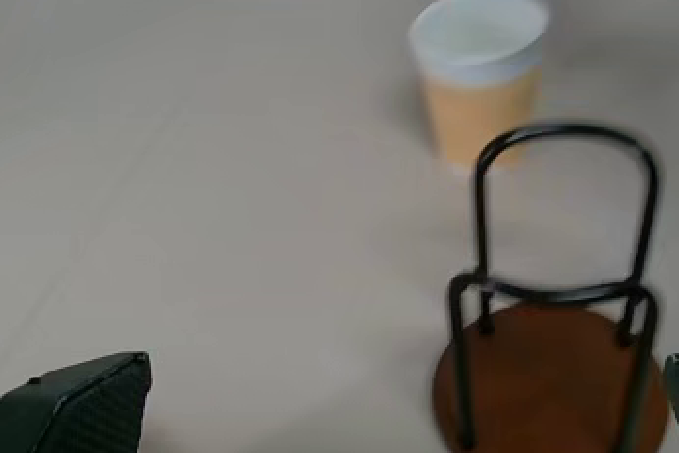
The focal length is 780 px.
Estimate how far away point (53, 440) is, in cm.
7.2
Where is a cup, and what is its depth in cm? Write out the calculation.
Pixel: (471, 40)
Endpoints: (424, 90), (538, 61)
Apparent span = √((538 - 424)² + (90 - 61)²) = 118 px
Actual span ≈ 6.3 cm
Depth = focal length × actual span / apparent span = 780 × 6.3 / 118 = 41.6 cm
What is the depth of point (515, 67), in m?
0.405
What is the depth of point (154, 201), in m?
0.498
